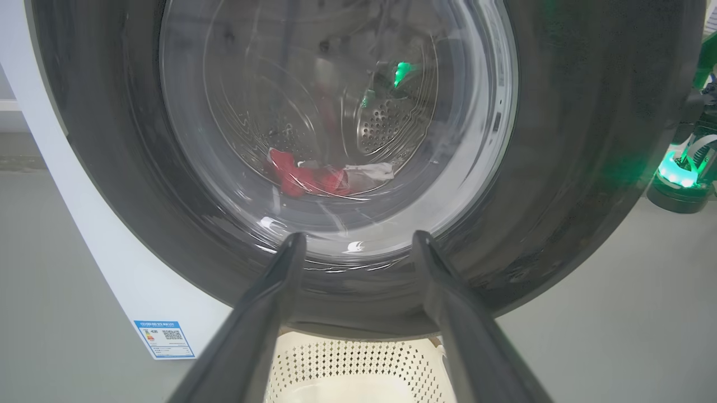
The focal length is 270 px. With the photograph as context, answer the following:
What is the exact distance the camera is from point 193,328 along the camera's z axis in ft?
1.460

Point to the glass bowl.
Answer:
[336,112]

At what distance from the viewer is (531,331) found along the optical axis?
2.140ft

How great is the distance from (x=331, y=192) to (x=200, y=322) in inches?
11.92

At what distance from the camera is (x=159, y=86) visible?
0.254 m

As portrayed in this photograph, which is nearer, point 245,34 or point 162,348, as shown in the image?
point 245,34

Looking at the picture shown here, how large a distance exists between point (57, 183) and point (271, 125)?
250mm

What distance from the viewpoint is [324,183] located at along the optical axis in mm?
415

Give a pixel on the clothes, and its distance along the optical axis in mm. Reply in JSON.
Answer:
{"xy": [308, 179], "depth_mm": 412}

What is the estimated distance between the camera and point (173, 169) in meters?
0.284

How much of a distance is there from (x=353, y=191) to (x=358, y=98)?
5.22 inches

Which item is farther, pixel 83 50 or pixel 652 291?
pixel 652 291

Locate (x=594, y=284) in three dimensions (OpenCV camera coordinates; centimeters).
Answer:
(72.8, 21.0, 81.7)

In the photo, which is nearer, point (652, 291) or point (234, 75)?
point (234, 75)

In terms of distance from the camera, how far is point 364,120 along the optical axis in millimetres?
369

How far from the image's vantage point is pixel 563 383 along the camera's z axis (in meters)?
0.546

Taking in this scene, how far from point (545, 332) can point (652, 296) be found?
1.506 feet

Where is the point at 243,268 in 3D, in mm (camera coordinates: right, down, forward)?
(-140, 64, 330)

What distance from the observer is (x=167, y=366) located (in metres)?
0.505
